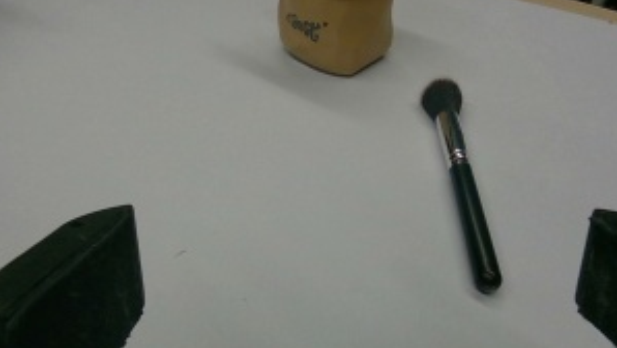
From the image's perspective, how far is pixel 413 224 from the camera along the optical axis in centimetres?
22.2

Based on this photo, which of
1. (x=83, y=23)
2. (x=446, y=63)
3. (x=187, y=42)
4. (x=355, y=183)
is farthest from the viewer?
(x=83, y=23)

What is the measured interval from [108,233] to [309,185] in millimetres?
171

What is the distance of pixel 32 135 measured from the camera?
0.281 meters

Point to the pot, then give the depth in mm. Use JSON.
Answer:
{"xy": [338, 9], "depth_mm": 289}

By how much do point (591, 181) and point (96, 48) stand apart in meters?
0.359

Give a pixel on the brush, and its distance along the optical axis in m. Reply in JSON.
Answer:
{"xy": [462, 183], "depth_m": 0.229}

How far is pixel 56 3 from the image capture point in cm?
43.0

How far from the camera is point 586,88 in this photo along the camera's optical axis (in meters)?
0.311

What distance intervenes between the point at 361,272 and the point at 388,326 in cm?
2.8

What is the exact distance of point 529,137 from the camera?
271mm

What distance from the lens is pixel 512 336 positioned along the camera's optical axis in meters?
0.177

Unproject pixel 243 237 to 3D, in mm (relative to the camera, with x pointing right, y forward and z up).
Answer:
(-31, 218, -31)

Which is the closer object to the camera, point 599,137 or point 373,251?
point 373,251

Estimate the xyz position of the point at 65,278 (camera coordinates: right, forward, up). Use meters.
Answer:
(-0.035, 0.065, -0.015)

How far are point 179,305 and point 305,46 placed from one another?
201 millimetres

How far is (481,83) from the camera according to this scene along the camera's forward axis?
317 mm

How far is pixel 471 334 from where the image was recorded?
17.8cm

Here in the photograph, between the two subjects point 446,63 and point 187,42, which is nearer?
point 446,63
